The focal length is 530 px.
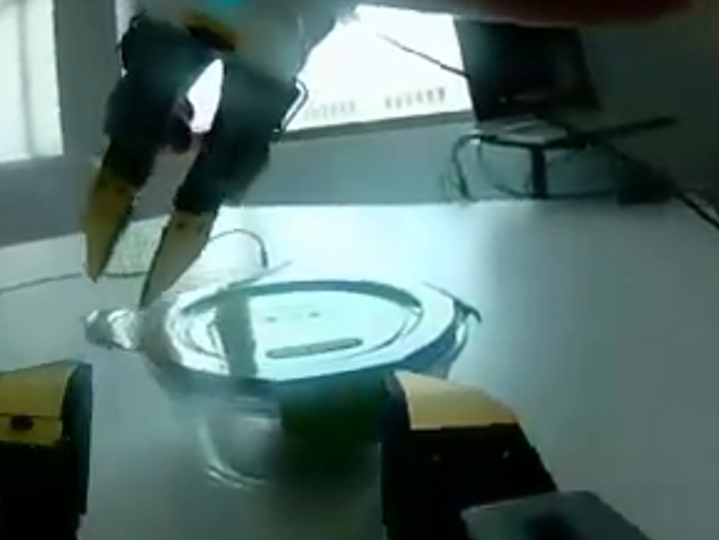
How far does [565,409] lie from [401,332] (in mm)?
123

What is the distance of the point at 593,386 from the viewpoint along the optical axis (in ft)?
1.002

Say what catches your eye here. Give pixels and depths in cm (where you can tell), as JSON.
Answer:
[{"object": "monitor", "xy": [513, 60], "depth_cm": 104.9}, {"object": "round clear food storage container", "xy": [307, 367]}]

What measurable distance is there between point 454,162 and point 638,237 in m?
0.564

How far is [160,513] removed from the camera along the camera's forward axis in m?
0.216

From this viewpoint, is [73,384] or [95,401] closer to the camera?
[73,384]

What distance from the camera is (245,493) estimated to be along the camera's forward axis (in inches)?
9.33

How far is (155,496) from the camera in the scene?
22.8 centimetres

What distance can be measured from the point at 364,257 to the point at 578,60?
790mm

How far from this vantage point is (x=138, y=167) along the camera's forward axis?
223 millimetres

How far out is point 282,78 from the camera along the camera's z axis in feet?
0.718

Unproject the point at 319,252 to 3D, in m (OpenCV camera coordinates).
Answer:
(-0.056, -0.025, 0.746)

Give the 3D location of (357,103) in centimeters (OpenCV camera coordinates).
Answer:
(0.1, -54.3, 167.8)

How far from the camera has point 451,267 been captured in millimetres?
608

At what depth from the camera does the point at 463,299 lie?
49.9cm

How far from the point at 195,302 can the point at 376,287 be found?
0.107m

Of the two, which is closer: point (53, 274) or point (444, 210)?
point (53, 274)

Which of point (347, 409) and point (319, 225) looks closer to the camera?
point (347, 409)
